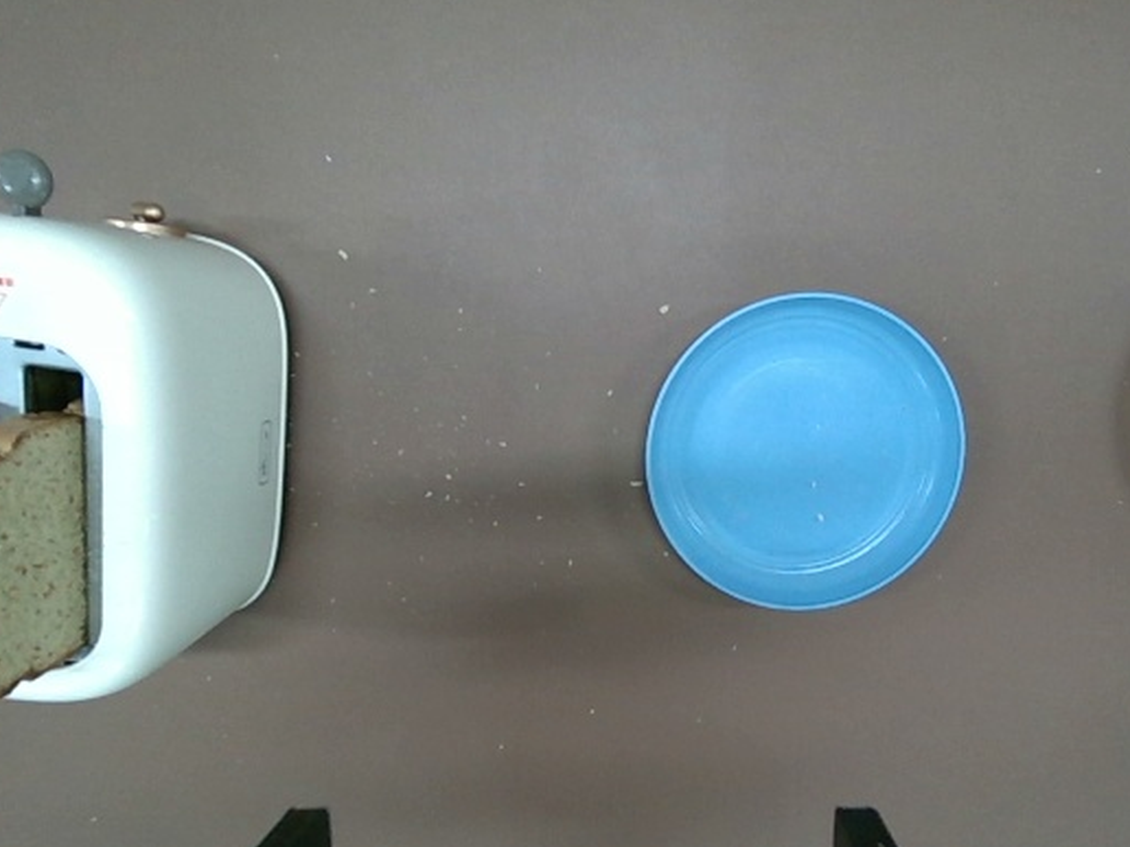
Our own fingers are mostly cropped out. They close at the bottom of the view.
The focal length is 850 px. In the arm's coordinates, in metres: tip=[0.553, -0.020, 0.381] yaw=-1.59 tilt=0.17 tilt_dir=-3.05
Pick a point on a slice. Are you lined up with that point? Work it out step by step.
Slice: pixel (7, 493)
Where the gripper would land: (611, 446)
Offset right in the image ≈ -0.234 m
Offset up in the image ≈ 0.027 m, after correcting for the viewing angle (in raw pixels, the point is below the landing spot)
Image right, in the arm's axes = (cos(yaw), sin(yaw)) = (cos(-1.59), sin(-1.59)) = (-0.019, -1.000)
Image up, in the arm's axes = (-sin(yaw), cos(yaw)) = (1.000, -0.019)
Move = offset right * image right + offset up * image up = -0.234 * (-0.019, -1.000) + 0.027 * (1.000, -0.019) = (0.031, 0.233) m
New position = tip + move = (0.553, -0.020) + (0.031, 0.233) = (0.584, 0.213) m
Length of the move = sqrt(0.031^2 + 0.233^2) = 0.235 m
Lined up (within 0.02 m)? 0.235 >= 0.02, so no
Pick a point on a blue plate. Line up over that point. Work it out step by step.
Blue plate: pixel (804, 434)
Where the gripper would land: (611, 446)
Offset right in the image ≈ 0.123 m
Offset up in the image ≈ 0.006 m
Image right, in the arm's axes = (cos(yaw), sin(yaw)) = (cos(-1.59), sin(-1.59)) = (-0.019, -1.000)
Image up, in the arm's axes = (-sin(yaw), cos(yaw)) = (1.000, -0.019)
Move = offset right * image right + offset up * image up = 0.123 * (-0.019, -1.000) + 0.006 * (1.000, -0.019) = (0.004, -0.123) m
New position = tip + move = (0.553, -0.020) + (0.004, -0.123) = (0.557, -0.143) m
Length of the move = sqrt(0.004^2 + (-0.123)^2) = 0.123 m
Lined up to begin with (within 0.02 m)? 0.123 >= 0.02, so no
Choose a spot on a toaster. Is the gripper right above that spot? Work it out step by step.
Toaster: pixel (139, 318)
Where the gripper would land: (611, 446)
Offset right in the image ≈ -0.202 m
Offset up in the image ≈ 0.091 m
Image right, in the arm's axes = (cos(yaw), sin(yaw)) = (cos(-1.59), sin(-1.59)) = (-0.019, -1.000)
Image up, in the arm's axes = (-sin(yaw), cos(yaw)) = (1.000, -0.019)
Move = offset right * image right + offset up * image up = -0.202 * (-0.019, -1.000) + 0.091 * (1.000, -0.019) = (0.095, 0.200) m
New position = tip + move = (0.553, -0.020) + (0.095, 0.200) = (0.648, 0.180) m
Length of the move = sqrt(0.095^2 + 0.200^2) = 0.221 m
Lined up (within 0.02 m)? 0.221 >= 0.02, so no
